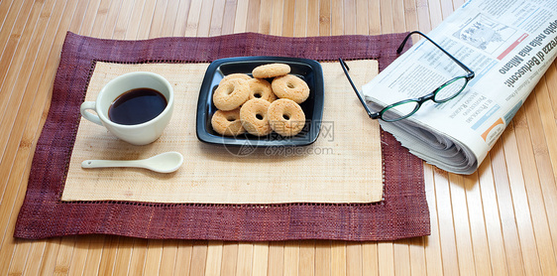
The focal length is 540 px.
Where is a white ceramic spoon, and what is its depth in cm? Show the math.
Pixel: (149, 163)
Edges: (81, 164), (182, 162)
Apparent size = √((182 − 81)² + (164 − 162)²) = 101 px
Physical size ≈ 11.9 cm
Distance from the camera = focal length × physical size / apparent size = 540 × 11.9 / 101 = 63.6 cm
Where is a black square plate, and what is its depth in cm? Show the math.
Pixel: (247, 68)
Edges: (197, 104), (323, 96)
Apparent size = √((323 − 197)² + (104 − 96)²) = 126 px
Physical size ≈ 15.2 cm
Distance from the camera = focal length × physical size / apparent size = 540 × 15.2 / 126 = 65.1 cm
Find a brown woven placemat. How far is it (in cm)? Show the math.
Pixel: (213, 217)
Edges: (38, 146), (421, 170)
Apparent size = √((421 − 38)² + (170 − 146)²) = 384 px
Physical size ≈ 44.4 cm
Distance from the camera = focal length × physical size / apparent size = 540 × 44.4 / 384 = 62.4 cm
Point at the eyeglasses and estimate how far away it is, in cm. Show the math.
Pixel: (416, 102)
Edges: (362, 103), (473, 74)
Apparent size = √((473 − 362)² + (103 − 74)²) = 115 px
Physical size ≈ 13.8 cm
Distance from the camera = focal length × physical size / apparent size = 540 × 13.8 / 115 = 64.8 cm
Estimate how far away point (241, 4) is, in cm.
78.2
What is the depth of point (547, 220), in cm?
60.2
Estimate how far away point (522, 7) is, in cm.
71.3
